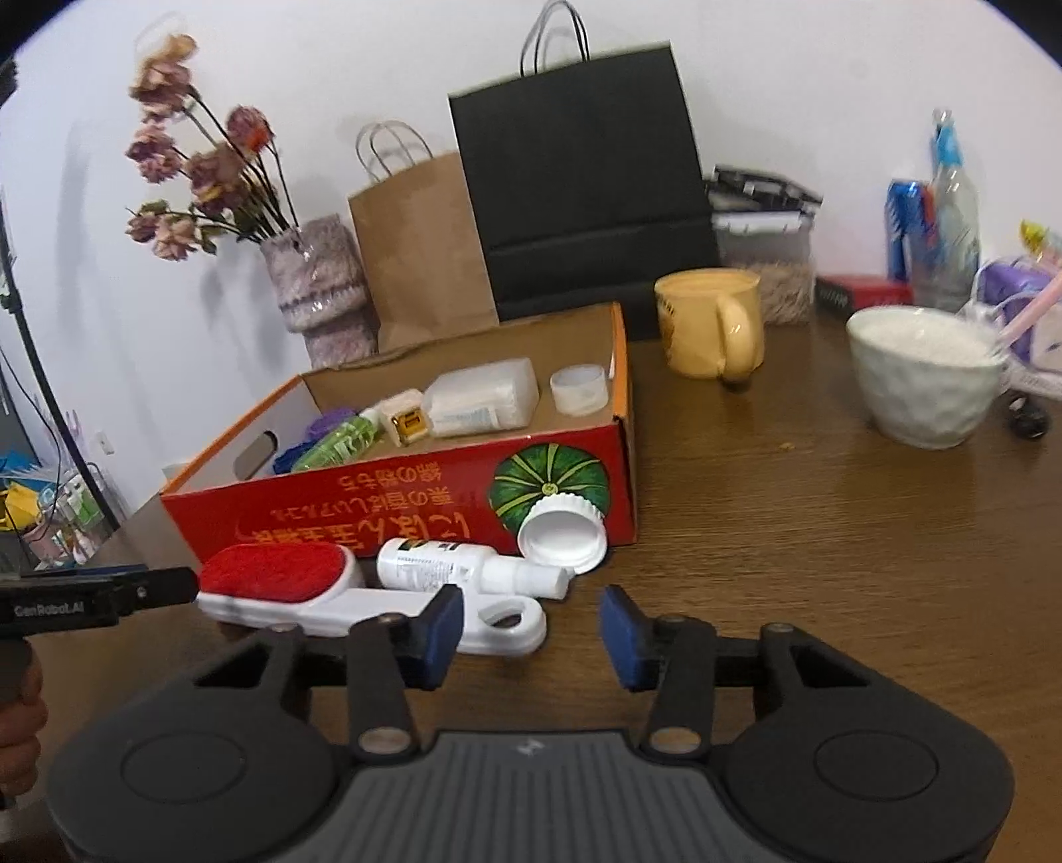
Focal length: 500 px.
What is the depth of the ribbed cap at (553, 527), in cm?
23.0
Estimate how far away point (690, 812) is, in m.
0.04
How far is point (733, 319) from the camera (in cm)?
33.2
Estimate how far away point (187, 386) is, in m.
0.94
